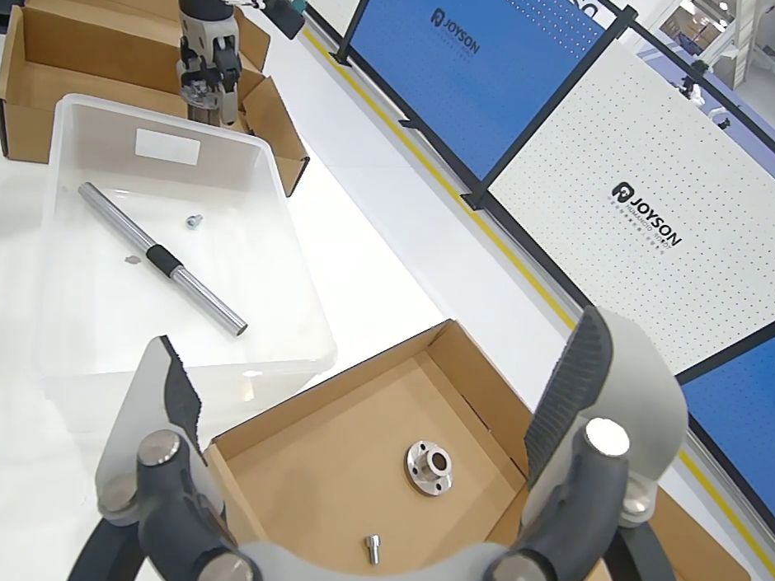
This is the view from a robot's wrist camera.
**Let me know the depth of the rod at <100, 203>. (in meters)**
0.375

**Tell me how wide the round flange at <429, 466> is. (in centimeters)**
4.6

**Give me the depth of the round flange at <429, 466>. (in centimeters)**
37.3

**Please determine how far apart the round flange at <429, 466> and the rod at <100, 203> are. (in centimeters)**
40.5

